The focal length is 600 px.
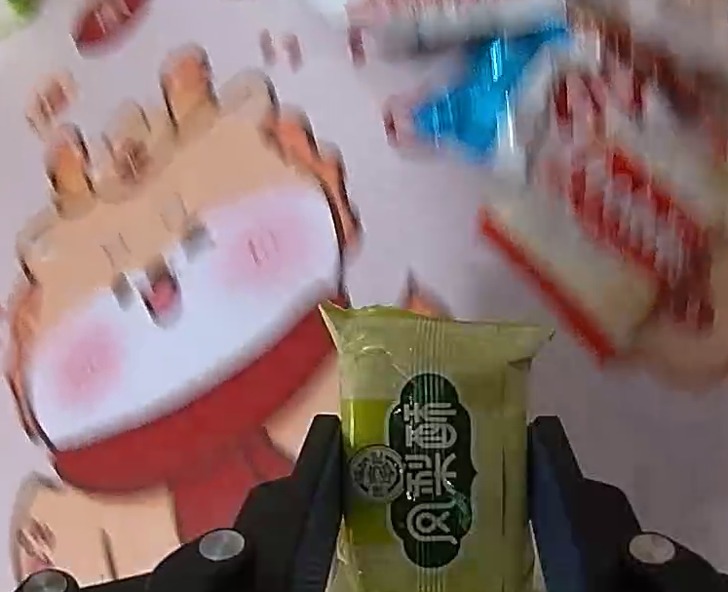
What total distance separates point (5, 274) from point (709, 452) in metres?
0.331

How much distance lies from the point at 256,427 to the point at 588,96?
182 millimetres

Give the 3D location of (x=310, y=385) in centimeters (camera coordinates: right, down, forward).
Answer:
(-2.0, 3.3, 22.2)

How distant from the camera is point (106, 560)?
0.216 meters

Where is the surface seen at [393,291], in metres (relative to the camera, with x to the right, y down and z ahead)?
(0.011, -0.002, 0.226)

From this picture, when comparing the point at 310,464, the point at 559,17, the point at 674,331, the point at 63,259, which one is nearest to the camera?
the point at 310,464

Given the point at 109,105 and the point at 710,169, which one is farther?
the point at 109,105

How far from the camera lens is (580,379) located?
0.201m

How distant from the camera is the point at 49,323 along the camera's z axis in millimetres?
258

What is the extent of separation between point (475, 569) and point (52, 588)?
0.241ft

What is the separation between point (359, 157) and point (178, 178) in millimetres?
86

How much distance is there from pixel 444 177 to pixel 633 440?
4.94 inches

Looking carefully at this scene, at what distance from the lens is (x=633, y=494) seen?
184mm

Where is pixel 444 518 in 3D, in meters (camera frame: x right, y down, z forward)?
(0.014, 0.041, 0.106)

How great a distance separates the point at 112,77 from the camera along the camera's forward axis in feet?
0.987

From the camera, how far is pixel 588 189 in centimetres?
20.9

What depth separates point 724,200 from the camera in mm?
197

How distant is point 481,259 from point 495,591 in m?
0.142

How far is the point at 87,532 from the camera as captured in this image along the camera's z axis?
0.222m

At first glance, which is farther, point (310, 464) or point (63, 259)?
point (63, 259)

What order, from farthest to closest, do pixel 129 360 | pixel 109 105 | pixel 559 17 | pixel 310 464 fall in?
1. pixel 109 105
2. pixel 129 360
3. pixel 559 17
4. pixel 310 464

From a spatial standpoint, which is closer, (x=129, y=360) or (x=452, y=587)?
(x=452, y=587)

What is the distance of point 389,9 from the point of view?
0.220 metres
